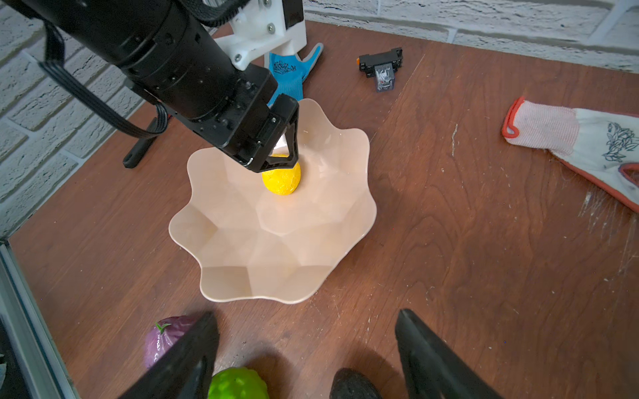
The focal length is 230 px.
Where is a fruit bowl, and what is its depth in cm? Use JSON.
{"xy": [267, 243], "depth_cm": 30.1}
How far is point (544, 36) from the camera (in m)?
0.333
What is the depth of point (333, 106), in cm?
39.1
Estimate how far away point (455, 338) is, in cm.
22.4
